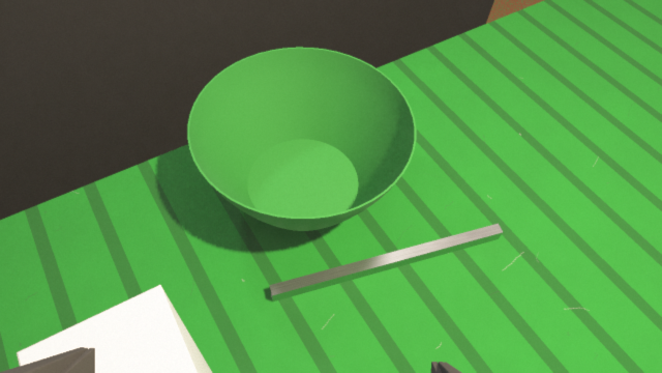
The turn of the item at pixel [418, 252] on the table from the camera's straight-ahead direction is 68 deg.
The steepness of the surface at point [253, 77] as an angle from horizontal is 69 deg.
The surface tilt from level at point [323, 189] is 0 deg.
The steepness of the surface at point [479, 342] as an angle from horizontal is 0 deg.
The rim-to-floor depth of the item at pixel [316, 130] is 3 in.
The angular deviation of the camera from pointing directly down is 35 deg.
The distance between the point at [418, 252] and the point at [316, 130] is 6 in.
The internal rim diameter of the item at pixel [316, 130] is 7 in.
